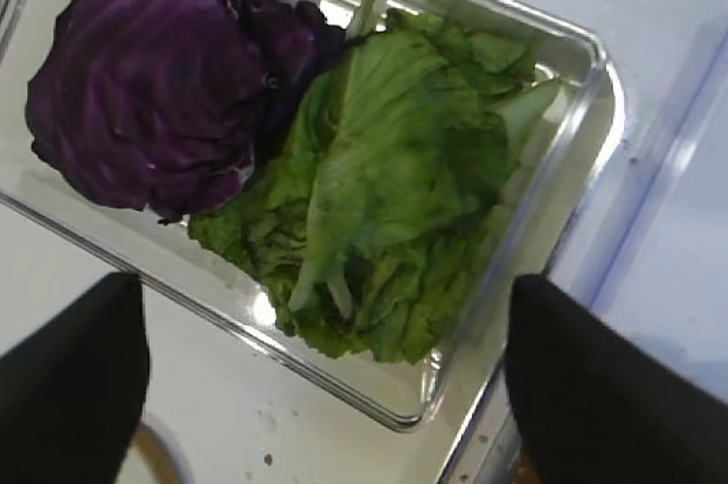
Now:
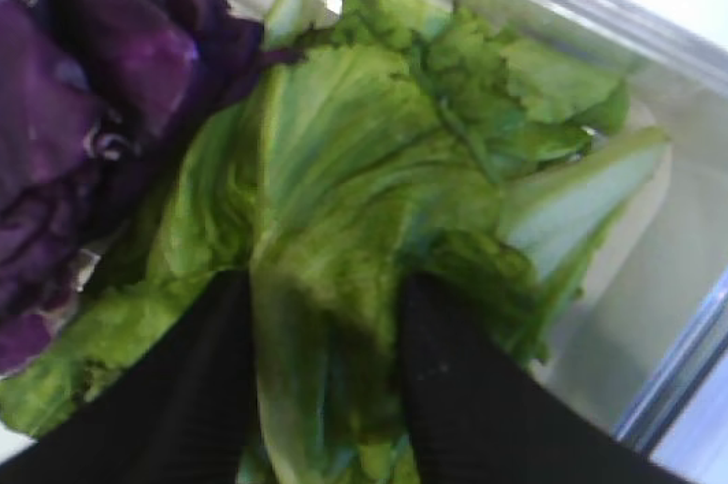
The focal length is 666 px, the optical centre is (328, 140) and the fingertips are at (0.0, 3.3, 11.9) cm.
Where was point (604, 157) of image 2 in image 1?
[528, 90]
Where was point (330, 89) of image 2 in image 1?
[381, 56]
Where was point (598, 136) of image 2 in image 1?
[523, 82]
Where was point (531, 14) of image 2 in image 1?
[482, 16]
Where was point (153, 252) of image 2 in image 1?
[285, 152]
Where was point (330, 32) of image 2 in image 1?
[379, 33]
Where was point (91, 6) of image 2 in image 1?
[260, 21]
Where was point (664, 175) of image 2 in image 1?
[560, 101]
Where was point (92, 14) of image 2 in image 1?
[261, 25]
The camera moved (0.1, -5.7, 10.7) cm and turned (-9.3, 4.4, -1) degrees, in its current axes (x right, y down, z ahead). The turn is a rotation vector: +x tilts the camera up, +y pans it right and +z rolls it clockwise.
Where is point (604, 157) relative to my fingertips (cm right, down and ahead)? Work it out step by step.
Match in image 1: (528, 90)
Lens distortion: small
Corrected for the turn = (528, 90) rotated by (9.3, -4.4, 1) degrees = (479, -16)
Parallax in y = -16 − 157 = -173 px
Pixels from centre = -16 − 140 = -156 px
Depth = (focal length × move down − pixels from centre × move ahead) / parallax = (666 × (-5.7) − (-156) × 10.7) / (-173) = (-3796.2 − (-1669.2)) / (-173) = -2127 / (-173) = 12.3 cm
Right of the camera = (x − centre x) × depth / focal length = (604 − 328) × 12.3 / 666 = 5.1 cm
Down from the camera = (y − centre y) × depth / focal length = (157 − 140) × 12.3 / 666 = 0.3 cm
From the fingertips = (right, down, depth) − fingertips = (5.1, 0.3, 12.3) − (0.0, 3.3, 11.9) = (5.1, -3.0, 0.4) cm
Between the fingers? no
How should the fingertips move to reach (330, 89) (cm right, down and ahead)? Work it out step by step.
Match in image 1: (381, 56)
Lens distortion: small
Corrected for the turn = (381, 56) rotated by (9.3, -4.4, 1) degrees = (333, -56)
Parallax in y = -56 − 89 = -145 px
Pixels from centre = -56 − 140 = -196 px
Depth = (focal length × move down − pixels from centre × move ahead) / parallax = (666 × (-5.7) − (-196) × 10.7) / (-145) = (-3796.2 − (-2097.2)) / (-145) = -1699 / (-145) = 11.7 cm
Right of the camera = (x − centre x) × depth / focal length = (330 − 328) × 11.7 / 666 = 0.0 cm
Down from the camera = (y − centre y) × depth / focal length = (89 − 140) × 11.7 / 666 = -0.9 cm
From the fingertips = (right, down, depth) − fingertips = (0.0, -0.9, 11.7) − (0.0, 3.3, 11.9) = (0.0, -4.2, -0.2) cm
Between the fingers? no
